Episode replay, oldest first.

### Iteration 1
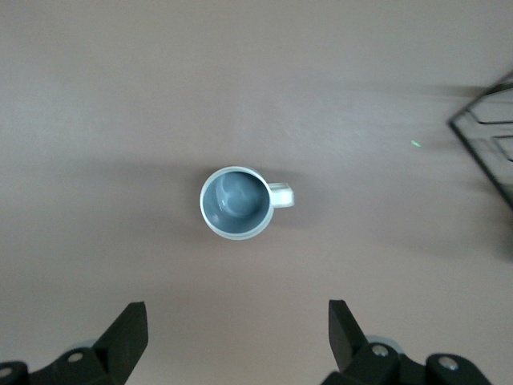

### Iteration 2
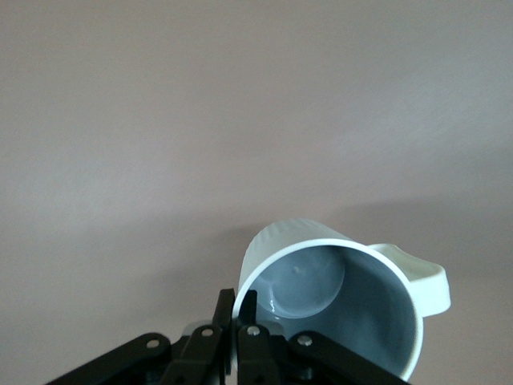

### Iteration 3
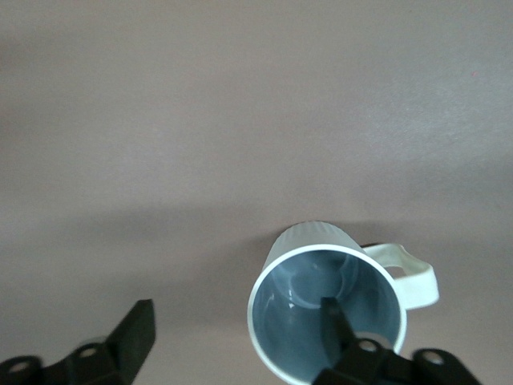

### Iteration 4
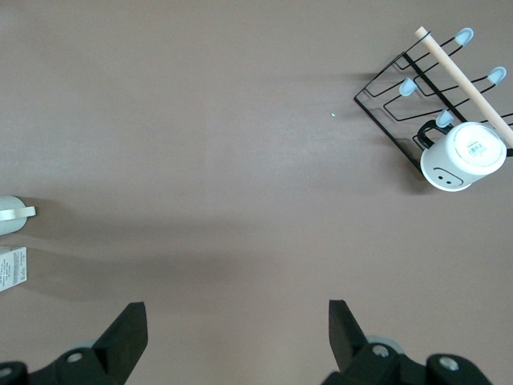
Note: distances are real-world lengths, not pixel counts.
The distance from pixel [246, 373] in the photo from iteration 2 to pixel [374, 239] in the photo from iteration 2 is 25.1 cm.
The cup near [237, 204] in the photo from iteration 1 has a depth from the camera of 43.7 cm.

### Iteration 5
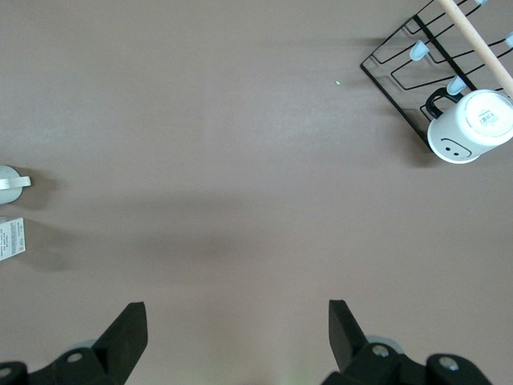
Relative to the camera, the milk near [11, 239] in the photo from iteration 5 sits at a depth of 59.0 cm.
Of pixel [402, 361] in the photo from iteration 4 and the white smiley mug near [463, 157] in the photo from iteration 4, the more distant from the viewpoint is the white smiley mug near [463, 157] in the photo from iteration 4.
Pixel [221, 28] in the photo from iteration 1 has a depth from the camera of 41.2 cm.
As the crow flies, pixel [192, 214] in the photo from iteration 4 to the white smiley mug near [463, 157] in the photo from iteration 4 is 48.0 cm.
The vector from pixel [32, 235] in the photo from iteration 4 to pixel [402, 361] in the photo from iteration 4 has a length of 73.8 cm.
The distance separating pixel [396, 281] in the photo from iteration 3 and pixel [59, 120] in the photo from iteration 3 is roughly 28.7 cm.
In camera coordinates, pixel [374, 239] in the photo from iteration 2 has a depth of 30.9 cm.
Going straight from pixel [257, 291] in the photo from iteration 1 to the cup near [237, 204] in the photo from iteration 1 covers 13.6 cm.
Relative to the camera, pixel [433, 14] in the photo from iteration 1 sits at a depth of 40.1 cm.
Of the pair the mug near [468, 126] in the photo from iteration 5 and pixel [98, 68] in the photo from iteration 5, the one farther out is pixel [98, 68] in the photo from iteration 5.
